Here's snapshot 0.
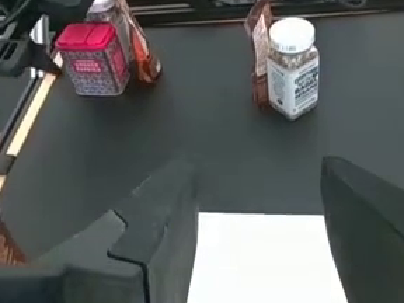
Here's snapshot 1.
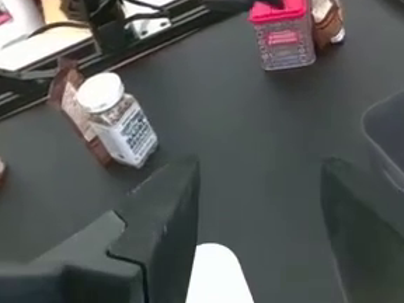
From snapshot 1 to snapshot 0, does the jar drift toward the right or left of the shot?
right
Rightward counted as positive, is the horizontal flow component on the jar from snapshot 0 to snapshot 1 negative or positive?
negative
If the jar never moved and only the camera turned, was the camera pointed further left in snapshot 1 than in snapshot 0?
no
